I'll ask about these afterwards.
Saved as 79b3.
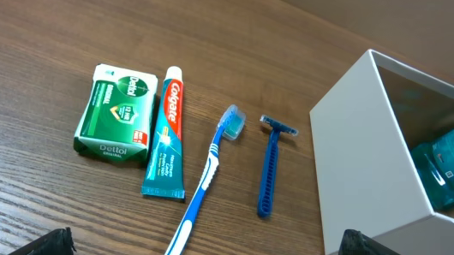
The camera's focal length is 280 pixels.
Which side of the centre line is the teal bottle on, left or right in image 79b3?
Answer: right
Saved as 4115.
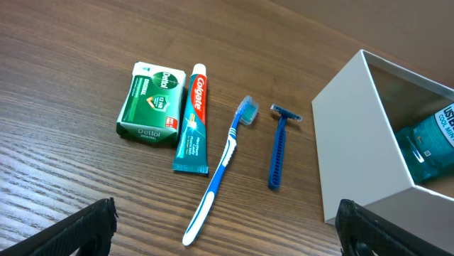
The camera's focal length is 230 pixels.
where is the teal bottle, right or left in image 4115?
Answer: right
